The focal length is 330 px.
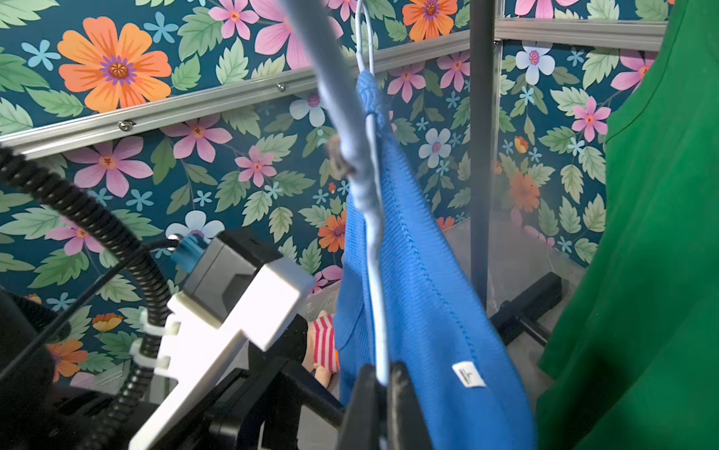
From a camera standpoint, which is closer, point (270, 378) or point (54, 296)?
point (270, 378)

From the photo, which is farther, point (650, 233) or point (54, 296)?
point (54, 296)

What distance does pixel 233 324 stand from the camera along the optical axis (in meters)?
0.142

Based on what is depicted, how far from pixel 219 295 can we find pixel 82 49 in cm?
46.5

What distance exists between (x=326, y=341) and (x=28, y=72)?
1.657 ft

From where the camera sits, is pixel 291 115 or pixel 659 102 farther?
pixel 291 115

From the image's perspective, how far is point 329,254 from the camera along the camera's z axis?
0.748 meters

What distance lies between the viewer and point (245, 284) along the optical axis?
0.463 feet

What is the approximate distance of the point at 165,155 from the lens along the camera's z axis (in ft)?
1.702

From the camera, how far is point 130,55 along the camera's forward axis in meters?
0.438

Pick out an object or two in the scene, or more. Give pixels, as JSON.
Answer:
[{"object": "hanger wire", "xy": [377, 304]}]

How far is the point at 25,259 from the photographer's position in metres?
0.510

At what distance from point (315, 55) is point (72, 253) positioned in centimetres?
64.1

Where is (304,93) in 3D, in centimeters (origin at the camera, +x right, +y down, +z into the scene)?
(-9.4, -21.2, 55.6)

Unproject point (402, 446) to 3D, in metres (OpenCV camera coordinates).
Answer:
(0.008, 0.038, 0.065)

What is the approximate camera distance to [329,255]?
0.748 m

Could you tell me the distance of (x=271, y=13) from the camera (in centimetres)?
47.3

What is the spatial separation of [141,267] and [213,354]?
4.5 cm
